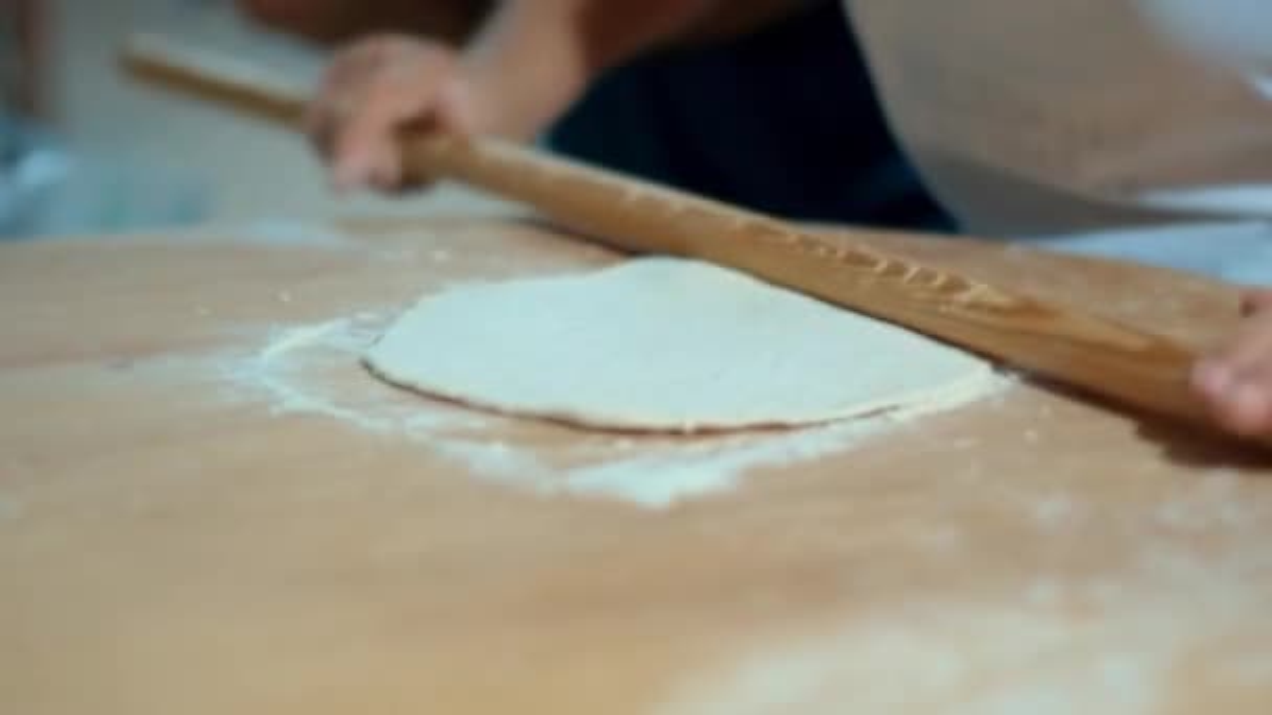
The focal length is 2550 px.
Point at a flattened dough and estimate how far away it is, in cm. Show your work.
Location: (660, 352)
Endpoints: (383, 339), (986, 364)
Apparent span = √((986 − 383)² + (364 − 339)²) = 604 px
True span ≈ 28.2 cm
Distance = focal length × true span ÷ apparent span = 2550 × 28.2 ÷ 604 = 119.1 cm
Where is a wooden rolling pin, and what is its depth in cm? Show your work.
Location: (752, 245)
Endpoints: (124, 53), (1204, 412)
Apparent span = √((1204 − 124)² + (412 − 53)²) = 1138 px
True span ≈ 57.5 cm
Distance = focal length × true span ÷ apparent span = 2550 × 57.5 ÷ 1138 = 128.8 cm
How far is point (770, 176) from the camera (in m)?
1.923
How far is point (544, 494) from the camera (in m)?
1.024
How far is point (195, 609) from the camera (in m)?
0.928
